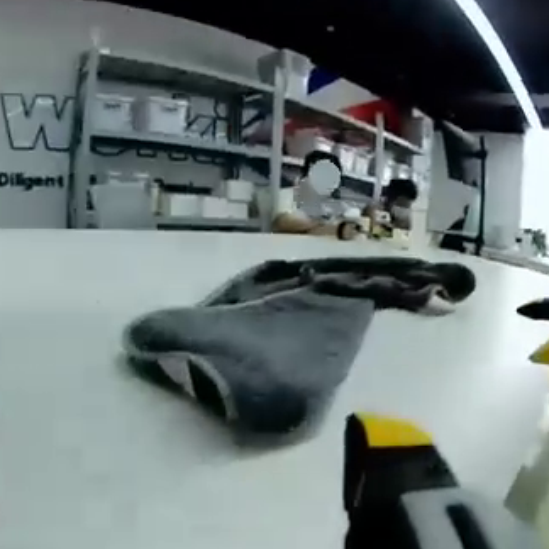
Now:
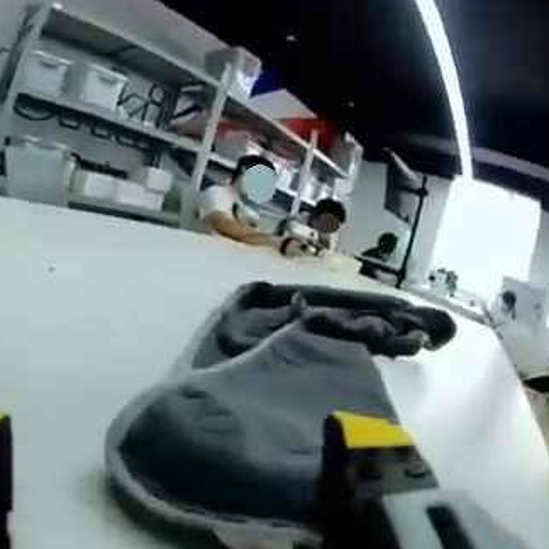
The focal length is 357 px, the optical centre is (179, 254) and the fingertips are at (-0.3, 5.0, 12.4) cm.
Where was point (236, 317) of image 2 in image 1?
[246, 289]
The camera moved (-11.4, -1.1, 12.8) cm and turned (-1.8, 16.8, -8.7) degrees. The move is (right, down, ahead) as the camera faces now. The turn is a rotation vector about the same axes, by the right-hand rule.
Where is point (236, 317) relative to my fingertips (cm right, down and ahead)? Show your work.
Match in image 1: (246, 289)
Lens distortion: small
Corrected for the turn = (246, 289) rotated by (1.8, -16.8, 8.7) degrees = (136, 279)
Shift in x = 136 - 236 = -100 px
Pixels from centre = 136 - 179 = -43 px
Depth = (focal length * move right - pixels from centre * move ahead) / shift = (357 * (-11.4) - (-43) * 12.8) / (-100) = (-4069.8 - (-550.4)) / (-100) = -3519.4 / (-100) = 35.2 cm
Right of the camera = (x - centre x) * depth / focal length = (236 - 179) * 35.2 / 357 = 5.6 cm
Down from the camera = (y - centre y) * depth / focal length = (317 - 254) * 35.2 / 357 = 6.2 cm
From the fingertips = (right, down, depth) - fingertips = (5.6, 6.2, 35.2) - (-0.3, 5.0, 12.4) = (5.9, 1.2, 22.8) cm
Between the fingers? no
